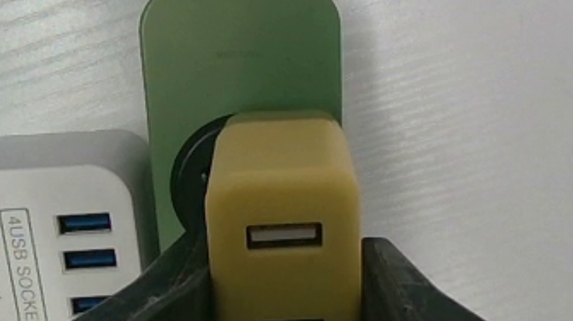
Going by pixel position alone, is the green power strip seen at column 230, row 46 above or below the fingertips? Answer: Above
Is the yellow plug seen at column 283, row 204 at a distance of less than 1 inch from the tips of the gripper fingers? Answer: Nope
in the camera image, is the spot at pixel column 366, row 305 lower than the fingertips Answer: Yep
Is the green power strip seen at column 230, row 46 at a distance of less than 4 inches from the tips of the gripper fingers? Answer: Yep
